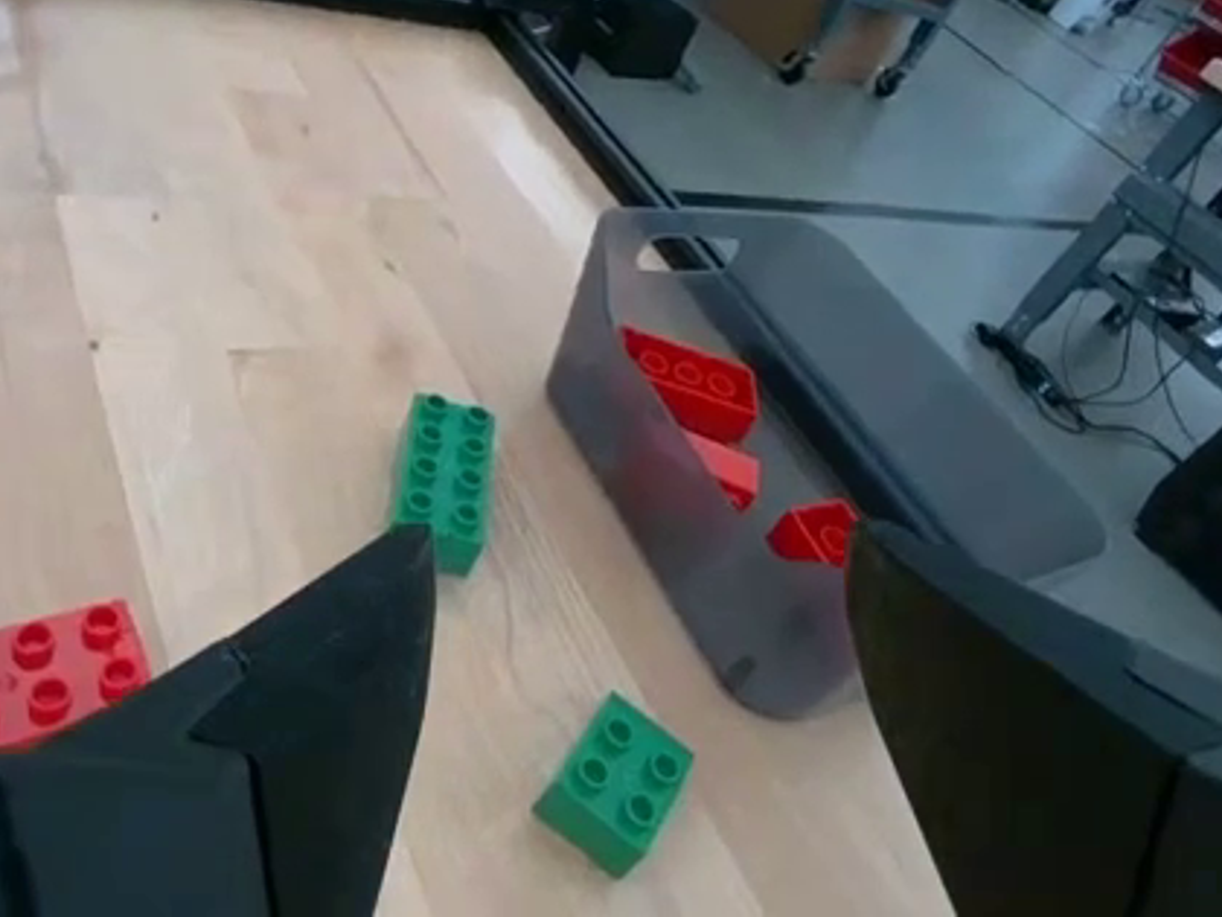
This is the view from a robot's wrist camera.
The real width of the green studded plastic brick at <609, 802> is roughly 31 millimeters.
